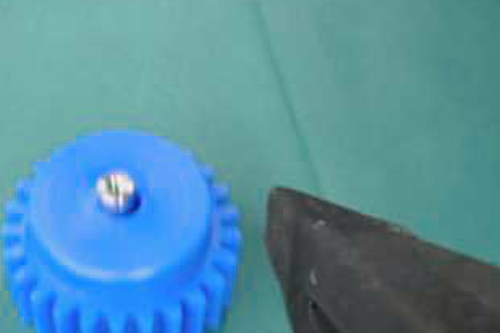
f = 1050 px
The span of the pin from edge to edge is 1.3 centimetres.
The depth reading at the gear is 32.5 centimetres.
